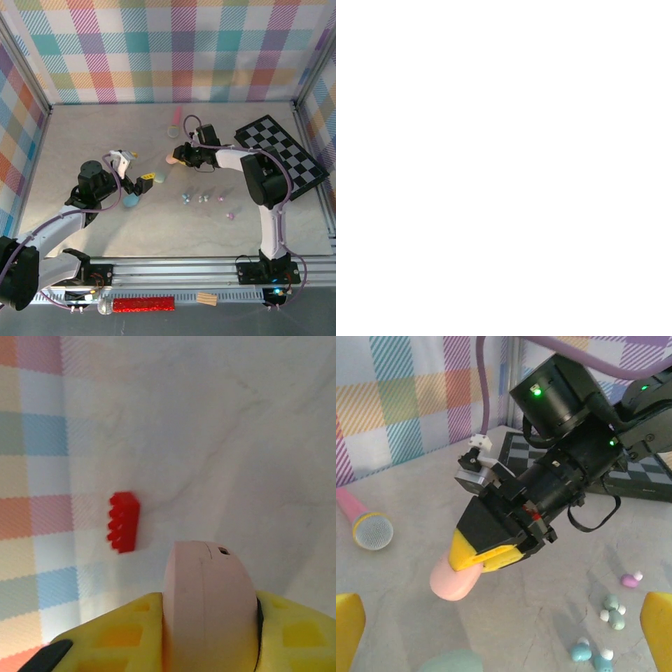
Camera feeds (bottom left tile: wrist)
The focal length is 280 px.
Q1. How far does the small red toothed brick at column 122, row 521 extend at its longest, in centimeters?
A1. ~6.9 centimeters

